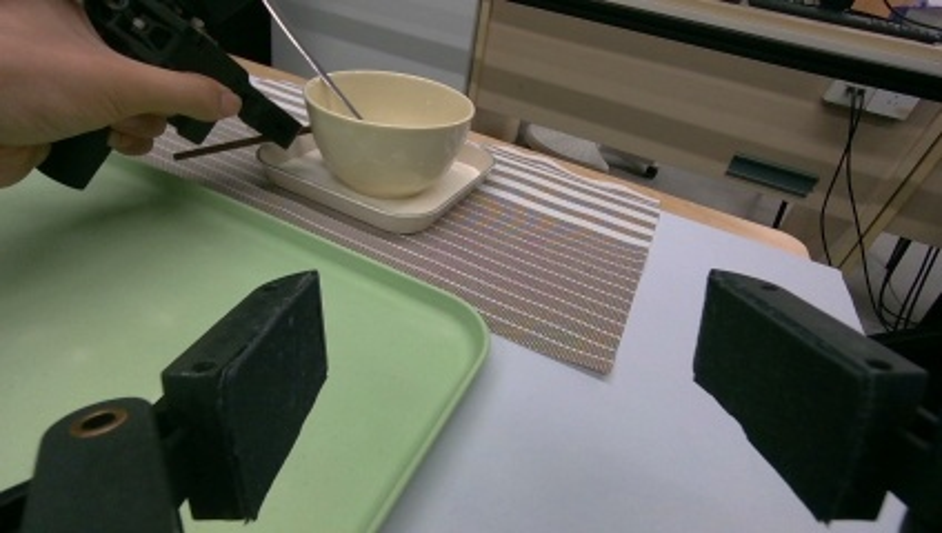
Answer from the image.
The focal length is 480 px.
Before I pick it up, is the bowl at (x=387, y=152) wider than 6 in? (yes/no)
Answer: No.
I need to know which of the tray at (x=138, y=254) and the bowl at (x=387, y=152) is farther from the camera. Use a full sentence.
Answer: Comparing the bowl at (x=387, y=152) and the tray at (x=138, y=254), the more distant object is the bowl.
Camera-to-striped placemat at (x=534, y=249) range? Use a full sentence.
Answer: From where the picture was taken, the striped placemat at (x=534, y=249) is about 13.3 in away.
